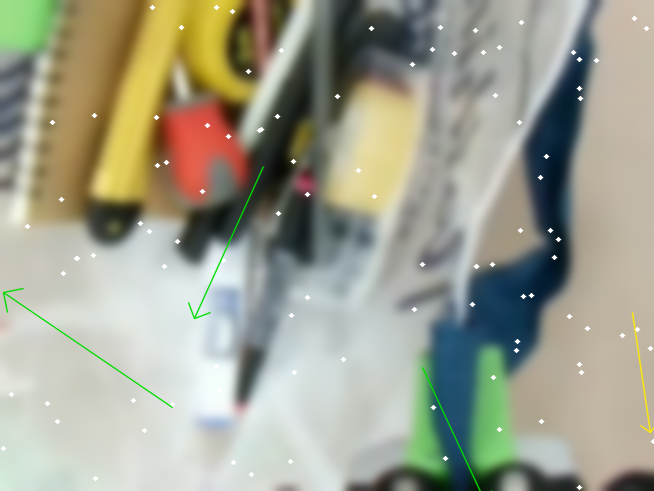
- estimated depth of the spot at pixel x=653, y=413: 32.7 centimetres
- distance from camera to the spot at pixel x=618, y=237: 32.9 centimetres
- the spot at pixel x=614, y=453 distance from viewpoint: 33.1 centimetres
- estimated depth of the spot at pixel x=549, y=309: 33.7 centimetres
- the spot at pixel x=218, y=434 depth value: 34.9 centimetres
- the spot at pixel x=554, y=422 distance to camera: 33.7 centimetres
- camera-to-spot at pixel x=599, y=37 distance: 32.7 centimetres
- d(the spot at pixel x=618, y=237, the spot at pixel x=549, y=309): 5.0 centimetres
